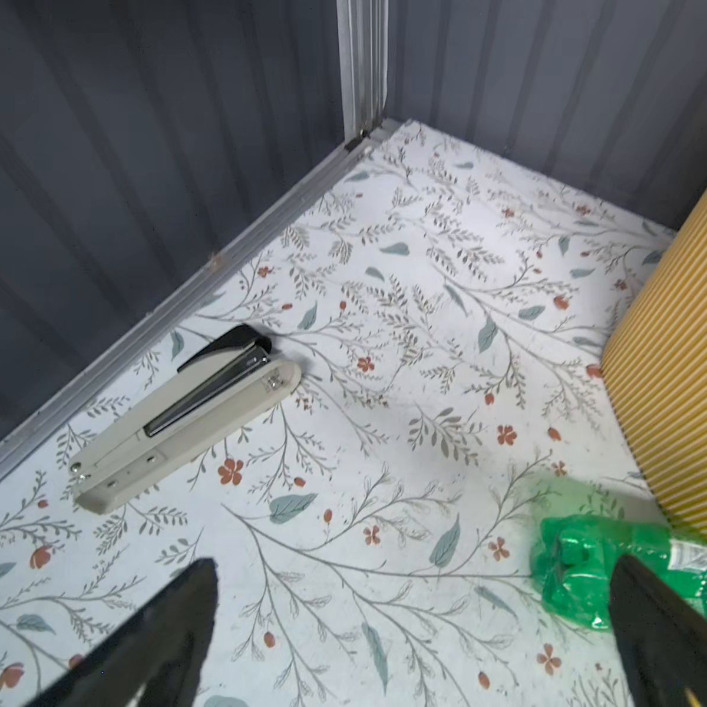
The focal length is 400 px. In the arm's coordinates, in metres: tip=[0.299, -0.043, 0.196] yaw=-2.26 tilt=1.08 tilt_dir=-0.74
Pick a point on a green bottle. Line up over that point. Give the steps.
Green bottle: pixel (580, 575)
Going straight down, the gripper lands at: (380, 625)
Error right in the picture ≈ 0.109 m
Error up in the picture ≈ 0.019 m
Picture right, in the arm's axes = (cos(yaw), sin(yaw)) = (cos(-2.26), sin(-2.26)) = (-0.636, -0.772)
Picture up, in the arm's axes = (-sin(yaw), cos(yaw)) = (0.772, -0.636)
Move = error right · picture right + error up · picture up = 0.109 · (-0.636, -0.772) + 0.019 · (0.772, -0.636) = (-0.055, -0.096) m
Target = tip + move = (0.299, -0.043) + (-0.055, -0.096) = (0.244, -0.139) m
Distance to move = √((-0.055)² + (-0.096)²) = 0.111 m
Already lined up (within 0.02 m)? 0.111 ≥ 0.02, so no
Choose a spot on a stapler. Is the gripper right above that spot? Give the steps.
Stapler: pixel (188, 416)
Going straight down, the gripper lands at: (380, 625)
Error right in the picture ≈ -0.134 m
Error up in the picture ≈ 0.109 m
Picture right, in the arm's axes = (cos(yaw), sin(yaw)) = (cos(-2.26), sin(-2.26)) = (-0.636, -0.772)
Picture up, in the arm's axes = (-sin(yaw), cos(yaw)) = (0.772, -0.636)
Move = error right · picture right + error up · picture up = -0.134 · (-0.636, -0.772) + 0.109 · (0.772, -0.636) = (0.169, 0.034) m
Target = tip + move = (0.299, -0.043) + (0.169, 0.034) = (0.468, -0.009) m
Distance to move = √(0.169² + 0.034²) = 0.172 m
Lined up (within 0.02 m)? 0.172 ≥ 0.02, so no
